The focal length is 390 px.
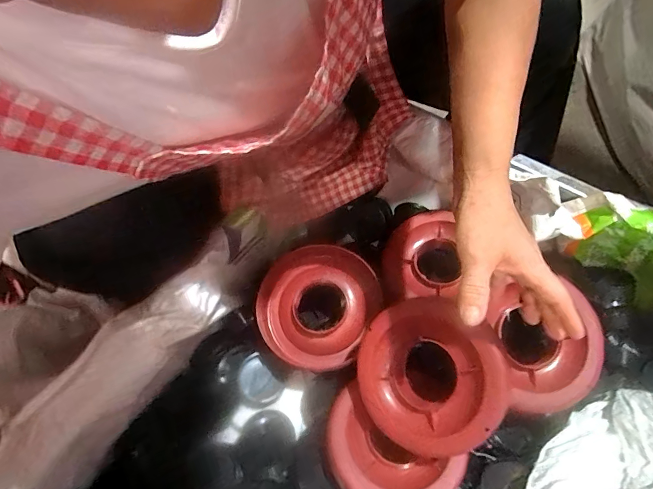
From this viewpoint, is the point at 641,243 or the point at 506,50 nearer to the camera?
the point at 506,50

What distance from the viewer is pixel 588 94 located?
80.8 centimetres

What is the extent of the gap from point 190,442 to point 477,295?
0.413m

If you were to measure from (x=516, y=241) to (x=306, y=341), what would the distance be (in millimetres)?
319

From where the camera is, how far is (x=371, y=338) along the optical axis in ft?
1.424

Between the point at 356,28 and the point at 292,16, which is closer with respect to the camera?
the point at 292,16

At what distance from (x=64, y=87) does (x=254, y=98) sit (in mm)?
119

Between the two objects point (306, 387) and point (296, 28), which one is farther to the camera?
point (306, 387)

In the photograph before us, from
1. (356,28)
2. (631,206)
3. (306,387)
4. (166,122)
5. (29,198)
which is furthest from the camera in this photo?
(306,387)

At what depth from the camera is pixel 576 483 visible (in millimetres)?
371

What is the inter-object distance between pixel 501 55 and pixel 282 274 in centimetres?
36.5

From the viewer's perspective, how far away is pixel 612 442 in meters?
0.388

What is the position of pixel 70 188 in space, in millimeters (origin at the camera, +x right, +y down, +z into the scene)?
(-150, -33, 241)

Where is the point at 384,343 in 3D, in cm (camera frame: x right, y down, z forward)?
(6.6, 11.0, 42.6)

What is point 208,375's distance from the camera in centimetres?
54.2

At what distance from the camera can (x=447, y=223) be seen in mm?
530

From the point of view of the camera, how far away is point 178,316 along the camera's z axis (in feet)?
1.339

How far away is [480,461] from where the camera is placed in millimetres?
456

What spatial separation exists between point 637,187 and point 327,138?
0.643 m

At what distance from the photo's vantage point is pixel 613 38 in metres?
0.739

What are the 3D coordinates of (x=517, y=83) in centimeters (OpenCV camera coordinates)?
(15.4, -12.9, 29.9)

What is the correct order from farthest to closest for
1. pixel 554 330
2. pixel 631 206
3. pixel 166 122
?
pixel 631 206, pixel 554 330, pixel 166 122

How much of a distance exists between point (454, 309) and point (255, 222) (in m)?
0.270
